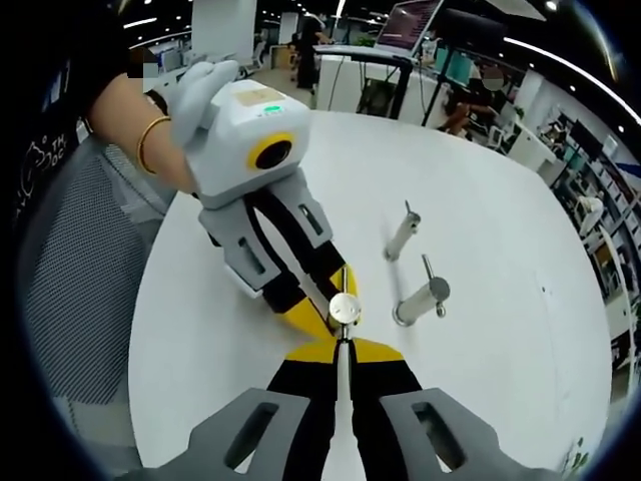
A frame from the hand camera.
(1) Is the thin cotter pin @ (345,330) or is point (348,94) the farther one from the camera?
a. point (348,94) b. the thin cotter pin @ (345,330)
Solution: a.
(2) Need depth of point (458,352) from the camera.
a. 31.6 cm b. 17.0 cm
Solution: b.
(3) Measured from the camera, is point (459,317) farther than point (267,276)?
a. Yes b. No
Solution: a.
(4) what is distance of point (301,95) to the camera
a. 253.4 cm b. 146.9 cm
Solution: a.
(5) Tell which is farther away: point (179,333) or point (444,163).
a. point (444,163) b. point (179,333)
Solution: a.
